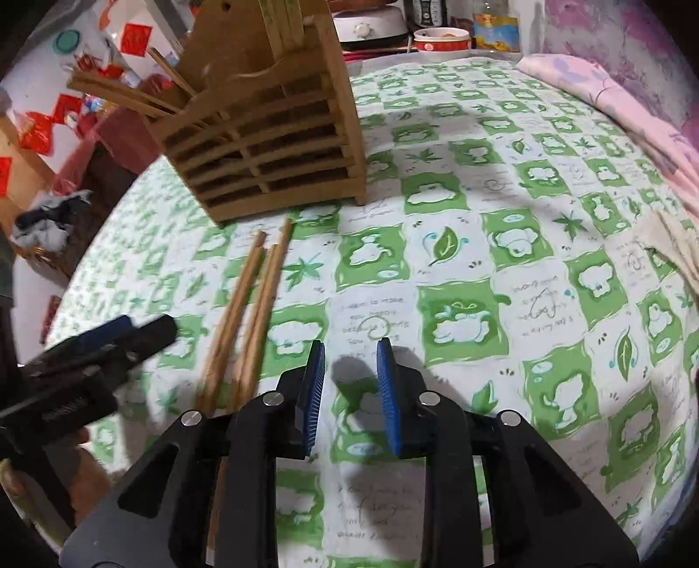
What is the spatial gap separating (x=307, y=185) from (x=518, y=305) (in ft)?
0.511

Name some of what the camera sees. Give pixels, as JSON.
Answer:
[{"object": "pink floral cloth", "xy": [620, 101]}, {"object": "bowl", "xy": [441, 42]}, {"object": "beige rag", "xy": [673, 249]}]

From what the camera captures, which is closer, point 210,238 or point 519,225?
point 519,225

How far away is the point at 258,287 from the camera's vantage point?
0.172 meters

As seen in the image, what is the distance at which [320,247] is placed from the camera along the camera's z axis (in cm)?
17.6

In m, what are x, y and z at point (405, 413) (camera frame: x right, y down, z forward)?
(0.017, 0.040, 0.073)

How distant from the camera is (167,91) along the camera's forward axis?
140 millimetres

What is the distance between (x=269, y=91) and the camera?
12.4 cm

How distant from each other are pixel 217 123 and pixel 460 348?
0.644 feet

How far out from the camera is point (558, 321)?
107 millimetres

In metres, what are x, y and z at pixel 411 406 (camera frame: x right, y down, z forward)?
(0.019, 0.039, 0.076)

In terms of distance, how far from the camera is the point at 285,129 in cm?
14.6

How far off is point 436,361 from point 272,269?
118 millimetres

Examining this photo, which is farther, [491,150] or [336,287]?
[491,150]

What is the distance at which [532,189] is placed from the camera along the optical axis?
15.5 cm

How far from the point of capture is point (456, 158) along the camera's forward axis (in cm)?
19.1

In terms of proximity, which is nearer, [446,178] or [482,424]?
[482,424]

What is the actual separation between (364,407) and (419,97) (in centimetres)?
34.5
